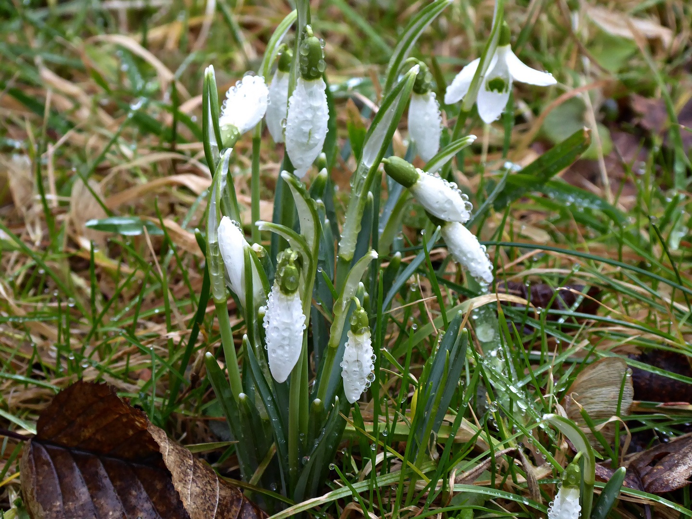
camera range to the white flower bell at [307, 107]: 18 cm
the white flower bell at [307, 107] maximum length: 3 cm
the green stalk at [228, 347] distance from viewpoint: 19 cm
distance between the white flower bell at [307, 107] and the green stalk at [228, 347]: 5 cm
